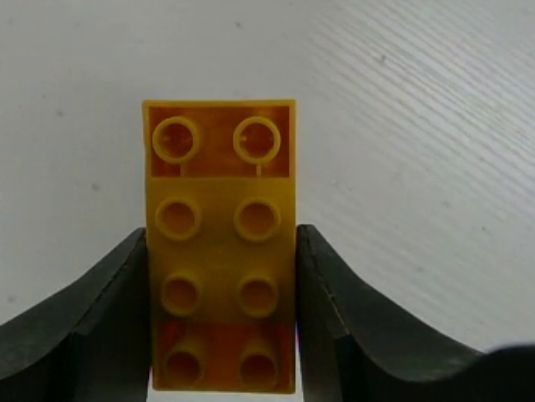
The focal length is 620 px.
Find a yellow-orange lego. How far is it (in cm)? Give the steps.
Location: (220, 156)
Edge pixels: (219, 102), (219, 390)
Span in the image = 390 − 102 = 288 px
Real span ≈ 6.1 cm
Depth = focal length × real span ÷ span in the image = 620 × 6.1 ÷ 288 = 13.1 cm
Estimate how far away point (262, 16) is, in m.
0.251
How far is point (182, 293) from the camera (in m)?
0.130
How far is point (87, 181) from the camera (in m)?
0.262
